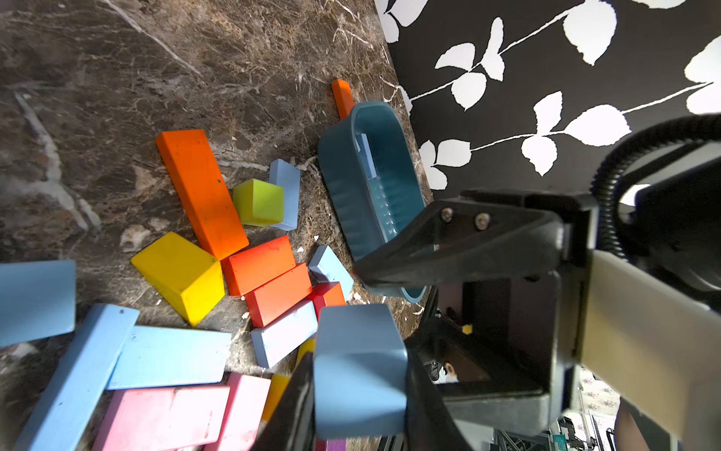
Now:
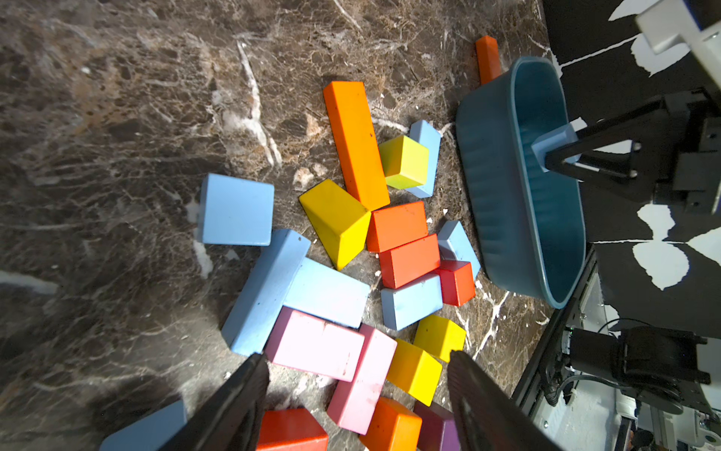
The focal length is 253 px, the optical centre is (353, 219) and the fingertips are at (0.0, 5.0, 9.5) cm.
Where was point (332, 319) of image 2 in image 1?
[185, 382]
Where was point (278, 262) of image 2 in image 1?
[90, 346]
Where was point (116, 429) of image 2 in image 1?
out of view
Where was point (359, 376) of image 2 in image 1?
[227, 431]
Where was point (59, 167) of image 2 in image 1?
out of view
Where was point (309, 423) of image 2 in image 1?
out of view
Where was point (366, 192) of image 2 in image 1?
[218, 239]
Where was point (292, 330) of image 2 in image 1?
[126, 414]
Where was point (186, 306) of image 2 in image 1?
out of view
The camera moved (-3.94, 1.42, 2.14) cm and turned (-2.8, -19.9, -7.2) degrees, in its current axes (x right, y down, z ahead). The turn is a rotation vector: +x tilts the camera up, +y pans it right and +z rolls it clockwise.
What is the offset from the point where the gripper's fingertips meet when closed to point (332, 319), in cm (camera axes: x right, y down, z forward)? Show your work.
Same point in image 1: (185, 382)
Lens distortion: small
With the camera's turn undone = (185, 382) rotated by (2.8, 19.9, 7.2) degrees = (280, 329)
Shift in x = 280 − 332 = -52 px
Pixels from centre = 280 − 353 = -73 px
Depth = (focal length × move right − pixels from centre × move ahead) ÷ shift = (253 × (-3.94) − (-73) × 2.14) ÷ (-52) = (-996.82 − (-156.22)) ÷ (-52) = -840.6 ÷ (-52) = 16.2 cm
Right of the camera ≈ -1.4 cm
Down from the camera ≈ 6.0 cm
Offset = (right, down, depth) − fingertips = (-1.4, 6.0, 16.2) − (0.0, 5.0, 9.5) = (-1.4, 1.0, 6.7) cm
Between the fingers? no
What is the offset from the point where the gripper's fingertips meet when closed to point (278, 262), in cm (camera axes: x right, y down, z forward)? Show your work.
Same point in image 1: (90, 346)
Lens distortion: small
With the camera's turn undone = (90, 346) rotated by (2.8, 19.9, 7.2) degrees = (222, 283)
Shift in x = 222 − 278 = -56 px
Pixels from centre = 222 − 353 = -131 px
Depth = (focal length × move right − pixels from centre × move ahead) ÷ shift = (253 × (-3.94) − (-131) × 2.14) ÷ (-56) = (-996.82 − (-280.34)) ÷ (-56) = -716.48 ÷ (-56) = 12.8 cm
Right of the camera = (x − centre x) × depth ÷ focal length = (278 − 353) × 12.8 ÷ 253 = -3.8 cm
Down from the camera = (y − centre y) × depth ÷ focal length = (262 − 219) × 12.8 ÷ 253 = 2.2 cm
Offset = (right, down, depth) − fingertips = (-3.8, 2.2, 12.8) − (0.0, 5.0, 9.5) = (-3.8, -2.8, 3.3) cm
Between the fingers? no
